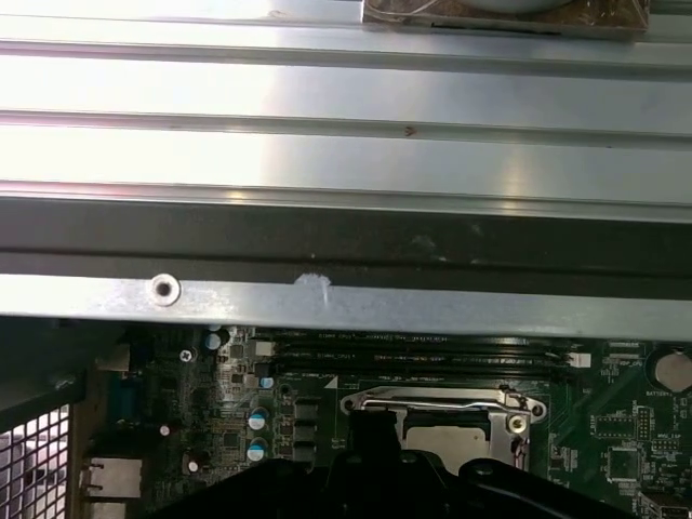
I need to know if point (377, 338) is closer than 4.3 inches to the camera. Return a boolean.
Answer: False
Based on this photo, what's the distance between point (638, 404) and point (323, 220)?
Answer: 8.9 inches.
Find the real distance, not the image one, between point (616, 72) and point (453, 422).
Answer: 8.5 inches.
How far is point (547, 442) from me, looking through this camera?
Answer: 8.4 inches.
Point (111, 167) is how far from the camera?
Answer: 9.4 inches.
If you stretched a string from point (111, 167) straight to point (377, 338), how long would it be?
Answer: 6.9 inches.
Which one is closer up, point (616, 72) or point (453, 422)?
Answer: Point (453, 422).
whats closer to the camera point (323, 220) or point (638, 404)
Answer: Point (323, 220).
